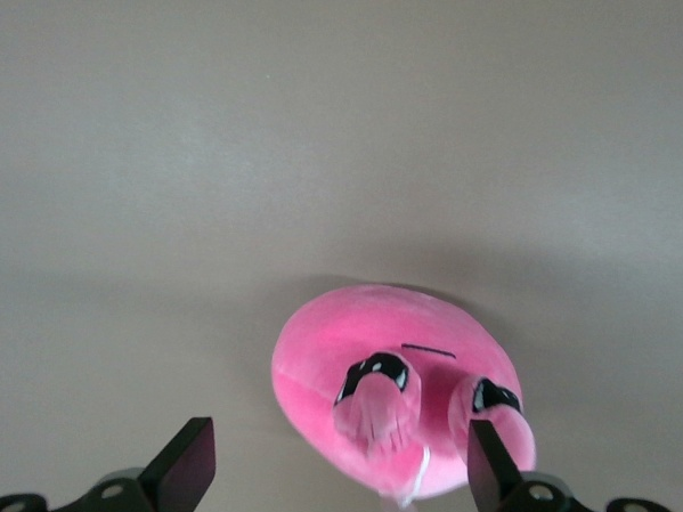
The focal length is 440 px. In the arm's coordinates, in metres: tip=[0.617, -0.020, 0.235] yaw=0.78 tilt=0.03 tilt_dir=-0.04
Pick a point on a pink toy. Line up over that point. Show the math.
Pink toy: at (383, 371)
Where the gripper would land: (347, 377)
Gap right in the image ≈ 0.020 m
Gap up in the image ≈ 0.004 m
Image right, in the arm's axes = (cos(yaw), sin(yaw)) = (cos(0.78), sin(0.78)) = (0.711, 0.703)
Image up, in the arm's axes = (-sin(yaw), cos(yaw)) = (-0.703, 0.711)
Move = gap right · image right + gap up · image up = 0.020 · (0.711, 0.703) + 0.004 · (-0.703, 0.711) = (0.011, 0.017) m
Target = tip + move = (0.617, -0.020) + (0.011, 0.017) = (0.628, -0.003) m
Length of the move = √(0.011² + 0.017²) = 0.02025 m
Lined up to begin with (within 0.02 m)? 0.02025 ≥ 0.02, so no
